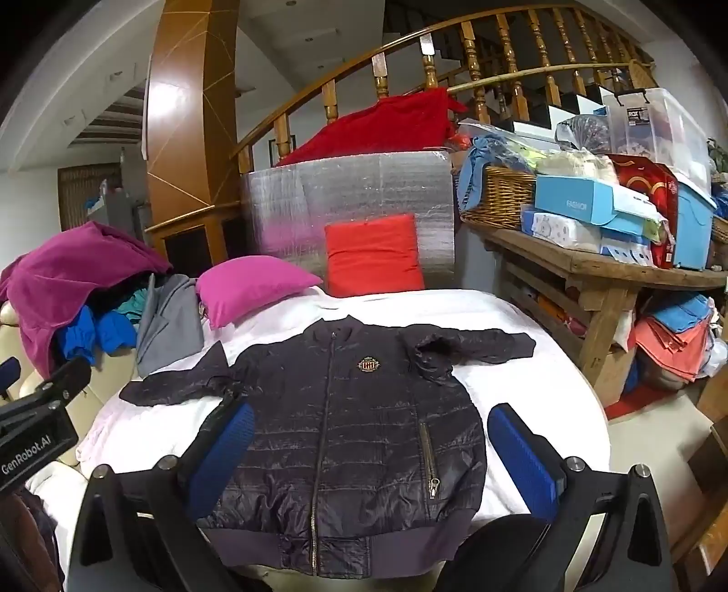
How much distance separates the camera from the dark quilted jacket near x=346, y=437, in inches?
About 17.0 in from the camera.
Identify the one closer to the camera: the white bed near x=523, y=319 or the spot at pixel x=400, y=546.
The spot at pixel x=400, y=546 is nearer.
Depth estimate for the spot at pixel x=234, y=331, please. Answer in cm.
It's roughly 87.9 cm from the lens.
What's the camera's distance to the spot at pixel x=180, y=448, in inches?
Roughly 16.7 in from the viewpoint.
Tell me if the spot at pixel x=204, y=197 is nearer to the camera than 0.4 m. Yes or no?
No.
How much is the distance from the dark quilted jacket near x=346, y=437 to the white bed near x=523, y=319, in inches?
Estimated: 26.0 in.
